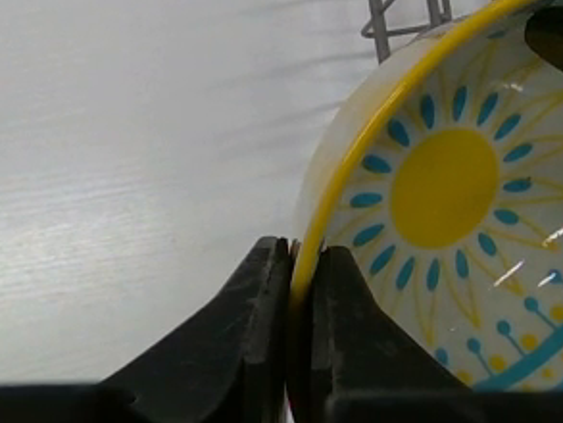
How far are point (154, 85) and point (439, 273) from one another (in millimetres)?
296

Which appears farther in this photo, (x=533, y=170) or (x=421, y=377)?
(x=533, y=170)

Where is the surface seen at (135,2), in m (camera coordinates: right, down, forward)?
(-0.087, -0.124, 0.449)

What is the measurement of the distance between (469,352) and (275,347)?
9.6 centimetres

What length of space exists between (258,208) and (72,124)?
0.386 feet

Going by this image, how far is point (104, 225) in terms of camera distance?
1.438ft

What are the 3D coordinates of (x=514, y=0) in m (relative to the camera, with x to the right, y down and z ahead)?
(0.039, -0.035, 0.121)

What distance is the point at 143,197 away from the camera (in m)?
0.44

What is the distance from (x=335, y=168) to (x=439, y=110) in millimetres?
59

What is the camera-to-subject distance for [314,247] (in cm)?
12.4

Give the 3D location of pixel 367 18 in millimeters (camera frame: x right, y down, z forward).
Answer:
(55, -122, 467)

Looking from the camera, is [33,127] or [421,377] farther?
[33,127]

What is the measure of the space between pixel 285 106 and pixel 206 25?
0.223 feet

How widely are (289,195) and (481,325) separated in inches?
10.53

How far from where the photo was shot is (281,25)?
459 millimetres

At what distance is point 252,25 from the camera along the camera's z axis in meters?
0.46

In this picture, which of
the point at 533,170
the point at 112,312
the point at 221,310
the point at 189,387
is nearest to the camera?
the point at 189,387

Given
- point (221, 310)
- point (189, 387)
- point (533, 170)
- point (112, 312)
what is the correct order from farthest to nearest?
point (112, 312)
point (533, 170)
point (221, 310)
point (189, 387)

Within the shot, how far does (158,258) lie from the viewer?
1.445 ft

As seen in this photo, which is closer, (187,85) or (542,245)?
(542,245)

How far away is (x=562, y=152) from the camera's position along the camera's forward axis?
18.4 centimetres

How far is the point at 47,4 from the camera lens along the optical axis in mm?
443

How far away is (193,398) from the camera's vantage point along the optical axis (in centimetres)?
7.5
